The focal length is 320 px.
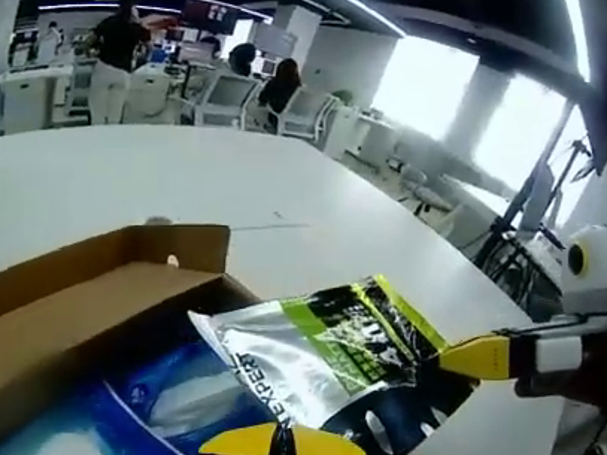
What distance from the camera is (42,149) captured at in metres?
0.521

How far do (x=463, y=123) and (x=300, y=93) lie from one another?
8.181ft

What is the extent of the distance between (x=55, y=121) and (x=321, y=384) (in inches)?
130.10

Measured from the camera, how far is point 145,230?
300 mm

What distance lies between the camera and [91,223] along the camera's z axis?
368 millimetres

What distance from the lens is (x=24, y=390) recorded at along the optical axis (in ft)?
0.342

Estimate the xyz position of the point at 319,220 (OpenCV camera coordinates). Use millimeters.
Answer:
(31, -14, 602)

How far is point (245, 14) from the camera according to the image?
493.9 centimetres

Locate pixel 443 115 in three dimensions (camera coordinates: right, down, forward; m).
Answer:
(1.982, -1.652, 3.976)

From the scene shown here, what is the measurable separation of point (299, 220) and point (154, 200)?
0.256 meters

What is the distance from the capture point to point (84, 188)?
0.437m

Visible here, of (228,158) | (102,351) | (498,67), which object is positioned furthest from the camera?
(498,67)

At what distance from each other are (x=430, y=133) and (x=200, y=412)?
15.262ft

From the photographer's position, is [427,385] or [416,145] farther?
[416,145]

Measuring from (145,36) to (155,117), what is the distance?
813mm

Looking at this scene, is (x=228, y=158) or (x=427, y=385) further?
(x=228, y=158)

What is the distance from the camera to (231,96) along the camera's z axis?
230.0 centimetres

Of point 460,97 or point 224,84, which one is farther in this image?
point 460,97

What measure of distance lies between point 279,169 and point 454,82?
4.226 m

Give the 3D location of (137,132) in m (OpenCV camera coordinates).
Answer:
(-0.448, -0.282, 0.760)

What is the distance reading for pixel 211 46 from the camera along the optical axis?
2727 millimetres

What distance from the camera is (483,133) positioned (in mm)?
3618

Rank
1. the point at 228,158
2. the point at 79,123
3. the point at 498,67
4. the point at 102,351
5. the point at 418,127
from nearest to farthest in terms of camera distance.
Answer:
the point at 102,351, the point at 228,158, the point at 79,123, the point at 498,67, the point at 418,127
